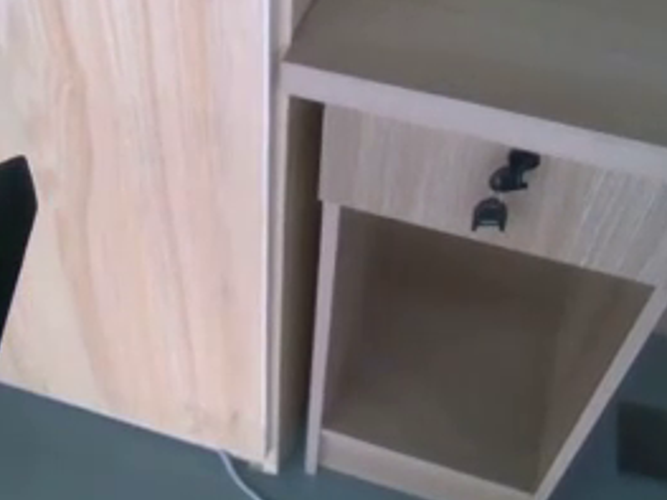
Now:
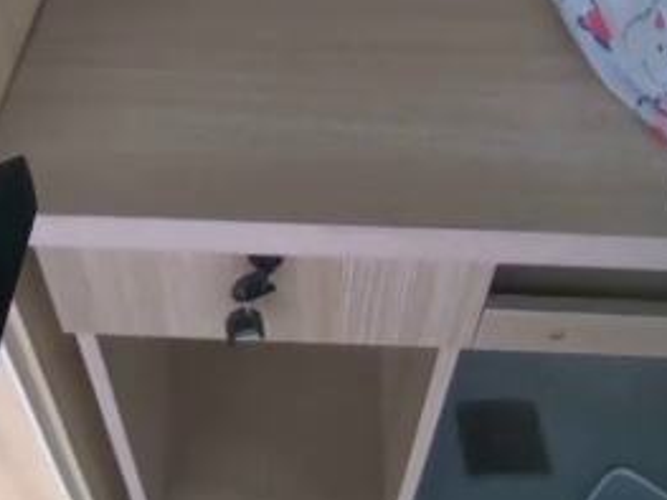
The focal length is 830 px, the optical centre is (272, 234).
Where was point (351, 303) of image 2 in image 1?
[585, 219]
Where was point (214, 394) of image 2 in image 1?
[393, 328]
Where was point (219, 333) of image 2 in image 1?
[459, 224]
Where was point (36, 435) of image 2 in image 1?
[261, 292]
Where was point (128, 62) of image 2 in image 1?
out of view
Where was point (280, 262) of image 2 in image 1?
[536, 163]
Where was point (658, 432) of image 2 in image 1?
out of view
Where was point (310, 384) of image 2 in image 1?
[485, 341]
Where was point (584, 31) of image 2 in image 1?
out of view
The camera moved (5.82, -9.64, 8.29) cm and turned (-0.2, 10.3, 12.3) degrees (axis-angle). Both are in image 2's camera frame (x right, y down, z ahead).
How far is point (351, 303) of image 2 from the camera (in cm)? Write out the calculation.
Same point in image 1: (585, 219)
Lens distortion: small
Corrected for the turn = (585, 219) rotated by (0.2, -10.3, -12.3) degrees = (415, 169)
Disparity in y = 169 - 303 = -134 px
Pixels from centre = 169 - 234 = -65 px
Depth = (focal length · move down - pixels from centre · move ahead) / disparity = (830 · (-9.64) - (-65) · 8.29) / (-134) = (-8001.2 - (-538.85)) / (-134) = -7462.35 / (-134) = 55.7 cm
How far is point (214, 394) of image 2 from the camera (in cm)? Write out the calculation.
Same point in image 1: (393, 328)
Lens distortion: small
Corrected for the turn = (393, 328) rotated by (0.2, -10.3, -12.3) degrees = (261, 312)
Disparity in y = 312 - 394 = -82 px
Pixels from centre = 312 - 234 = 78 px
Depth = (focal length · move down - pixels from centre · move ahead) / disparity = (830 · (-9.64) - 78 · 8.29) / (-82) = (-8001.2 - 646.62) / (-82) = -8647.82 / (-82) = 105.5 cm
